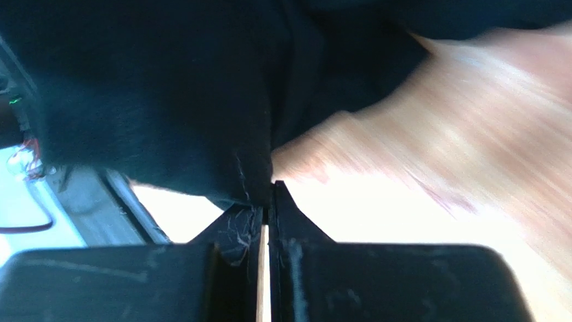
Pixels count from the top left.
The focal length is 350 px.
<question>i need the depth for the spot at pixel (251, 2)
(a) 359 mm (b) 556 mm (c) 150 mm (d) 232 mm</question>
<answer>(c) 150 mm</answer>
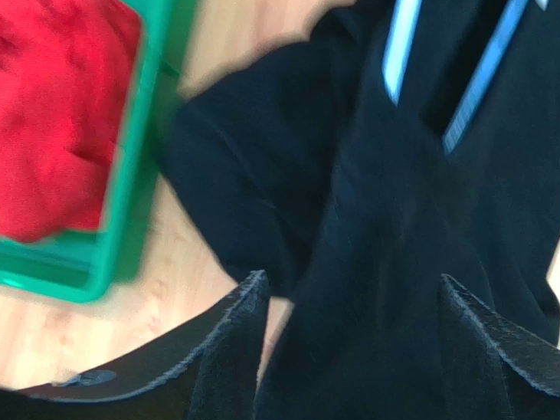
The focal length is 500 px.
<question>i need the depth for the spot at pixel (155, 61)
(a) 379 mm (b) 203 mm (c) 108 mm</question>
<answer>(a) 379 mm</answer>
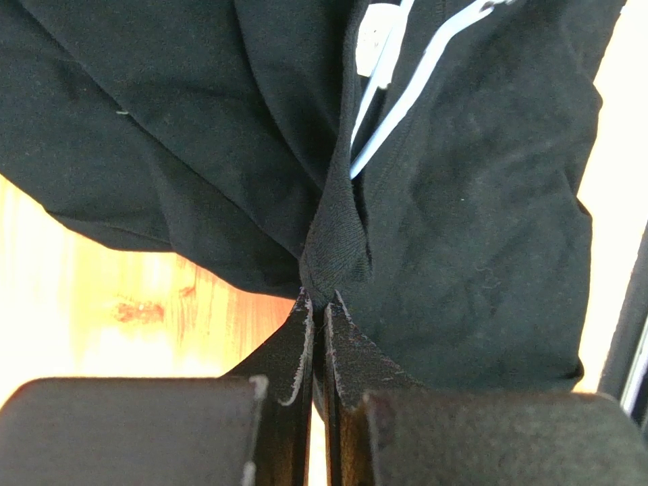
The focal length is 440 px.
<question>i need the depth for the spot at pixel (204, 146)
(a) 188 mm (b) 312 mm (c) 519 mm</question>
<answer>(a) 188 mm</answer>
